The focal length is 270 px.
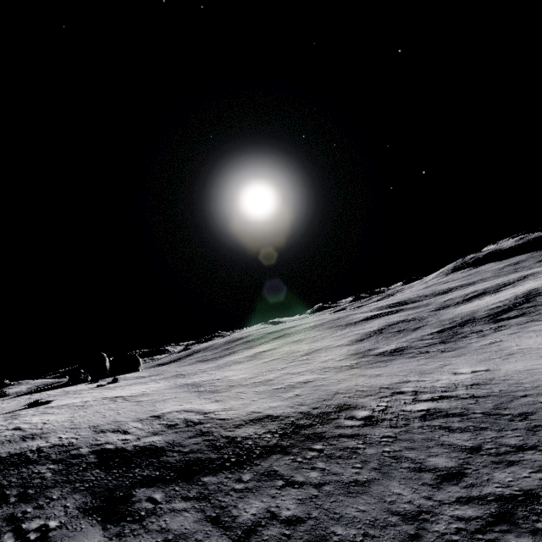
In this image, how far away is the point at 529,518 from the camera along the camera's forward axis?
26.9ft

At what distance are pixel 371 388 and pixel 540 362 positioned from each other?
36.0 feet

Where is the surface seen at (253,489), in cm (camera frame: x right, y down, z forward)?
(-82, 1030, 1275)

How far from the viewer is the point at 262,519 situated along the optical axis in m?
10.9

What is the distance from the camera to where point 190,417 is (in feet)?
76.8

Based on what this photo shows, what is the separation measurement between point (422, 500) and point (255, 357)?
165ft

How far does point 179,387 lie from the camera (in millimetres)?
38281

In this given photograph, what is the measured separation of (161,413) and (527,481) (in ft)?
83.7

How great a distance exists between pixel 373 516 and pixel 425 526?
5.58 ft

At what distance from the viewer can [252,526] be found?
10648 mm

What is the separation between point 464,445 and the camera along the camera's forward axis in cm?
1208

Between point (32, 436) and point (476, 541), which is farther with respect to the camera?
point (32, 436)

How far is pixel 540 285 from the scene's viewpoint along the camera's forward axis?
39875mm

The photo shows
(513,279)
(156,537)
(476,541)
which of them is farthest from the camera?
(513,279)

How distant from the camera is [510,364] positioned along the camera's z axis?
19.0 meters

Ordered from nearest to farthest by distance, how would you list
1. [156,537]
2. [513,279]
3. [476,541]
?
[476,541], [156,537], [513,279]

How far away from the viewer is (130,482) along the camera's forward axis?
15.0 meters

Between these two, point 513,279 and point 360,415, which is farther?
point 513,279

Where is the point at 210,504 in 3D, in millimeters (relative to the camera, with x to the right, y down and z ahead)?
(-2776, 10694, 12422)

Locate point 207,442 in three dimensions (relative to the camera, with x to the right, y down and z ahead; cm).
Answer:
(-429, 1150, 1817)

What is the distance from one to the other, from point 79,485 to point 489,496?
19711 mm

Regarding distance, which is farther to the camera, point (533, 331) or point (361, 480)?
point (533, 331)

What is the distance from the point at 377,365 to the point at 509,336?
1227 cm
